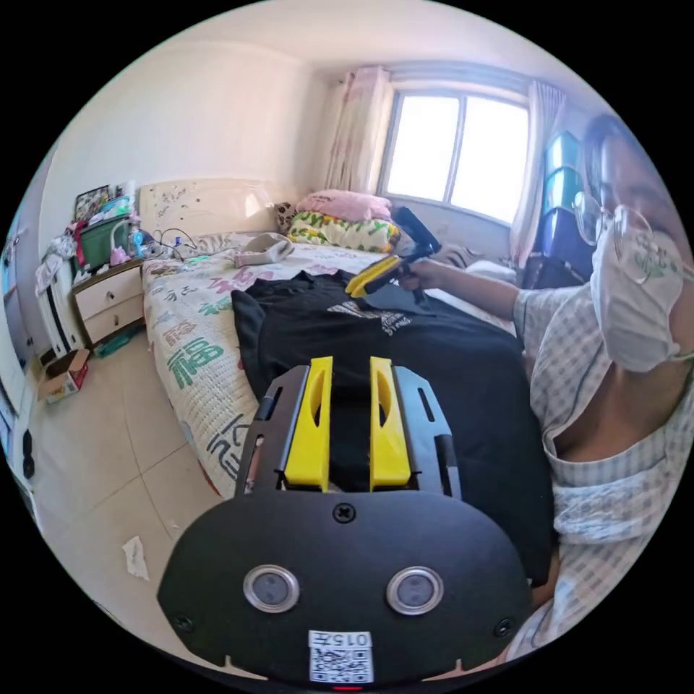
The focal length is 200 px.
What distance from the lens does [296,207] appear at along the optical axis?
1874mm

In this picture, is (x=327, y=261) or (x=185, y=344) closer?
(x=185, y=344)

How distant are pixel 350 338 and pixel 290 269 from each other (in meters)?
0.556

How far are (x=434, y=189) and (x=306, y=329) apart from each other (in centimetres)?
247.1

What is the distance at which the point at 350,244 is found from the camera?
159.8 centimetres

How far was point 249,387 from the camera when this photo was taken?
0.862 ft

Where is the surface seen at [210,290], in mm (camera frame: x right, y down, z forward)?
(-449, -204, 552)

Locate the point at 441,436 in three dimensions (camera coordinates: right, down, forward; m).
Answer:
(0.037, 0.033, 0.073)

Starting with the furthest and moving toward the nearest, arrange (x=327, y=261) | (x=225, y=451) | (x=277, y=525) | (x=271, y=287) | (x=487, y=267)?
(x=327, y=261) > (x=487, y=267) > (x=271, y=287) > (x=225, y=451) > (x=277, y=525)

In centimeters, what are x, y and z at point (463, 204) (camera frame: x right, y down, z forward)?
(123.4, -159.7, 162.0)

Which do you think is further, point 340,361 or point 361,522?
point 340,361

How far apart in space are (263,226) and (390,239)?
57.54 inches

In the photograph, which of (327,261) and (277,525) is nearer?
(277,525)

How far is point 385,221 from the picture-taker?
64.06 inches

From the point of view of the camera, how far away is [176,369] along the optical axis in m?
0.285

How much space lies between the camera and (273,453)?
66mm

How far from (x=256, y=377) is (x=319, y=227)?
1.865m

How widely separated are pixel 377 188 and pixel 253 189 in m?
1.494

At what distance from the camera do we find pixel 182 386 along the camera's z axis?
0.851 ft

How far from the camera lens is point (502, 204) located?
4.446 feet

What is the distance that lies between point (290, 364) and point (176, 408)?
20.5cm

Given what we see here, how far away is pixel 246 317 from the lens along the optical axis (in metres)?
0.391

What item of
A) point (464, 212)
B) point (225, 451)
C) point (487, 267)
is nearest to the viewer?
point (225, 451)
